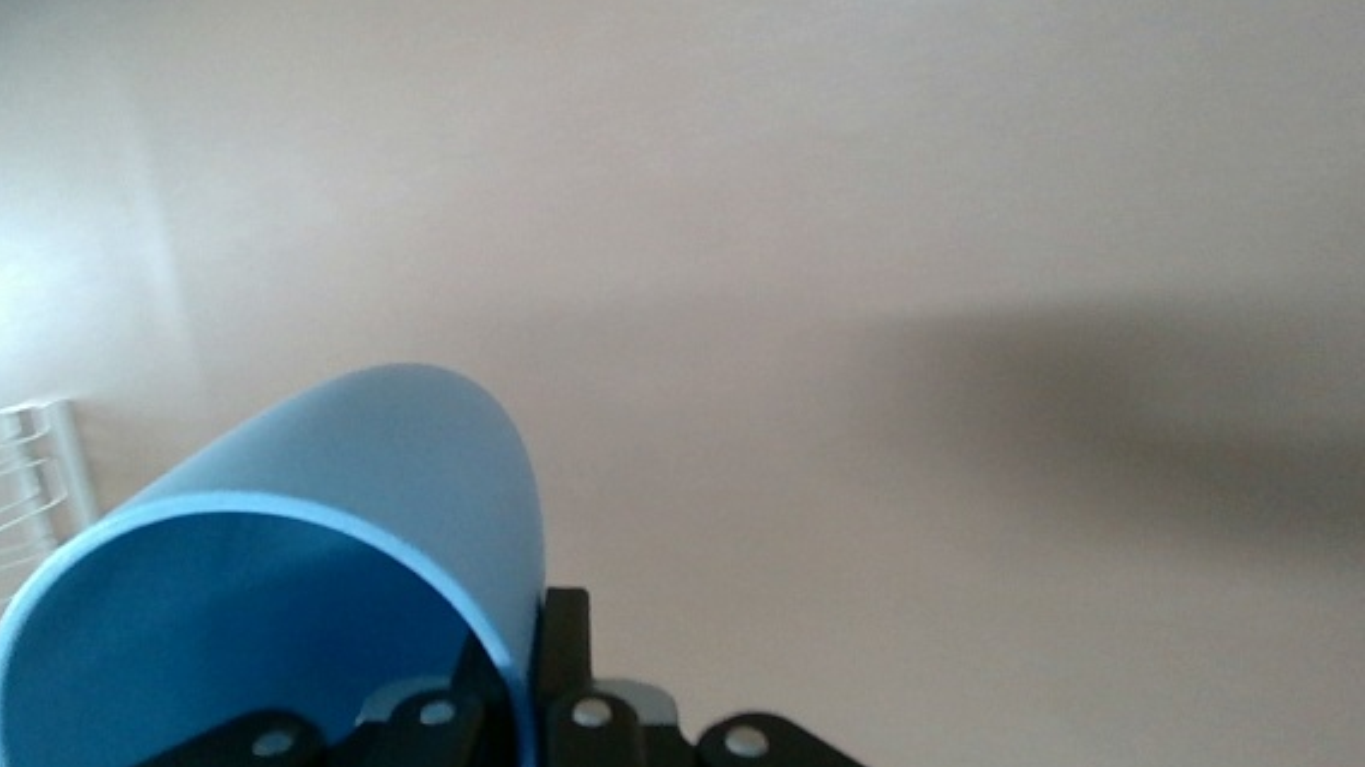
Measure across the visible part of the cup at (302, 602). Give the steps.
Physical span ≈ 7.5 cm
Edge pixels: (39, 570), (535, 632)
Apparent span = √((535 - 39)² + (632 - 570)²) = 500 px
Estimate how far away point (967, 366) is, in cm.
34.7
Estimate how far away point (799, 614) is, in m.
0.417
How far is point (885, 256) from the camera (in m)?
0.357
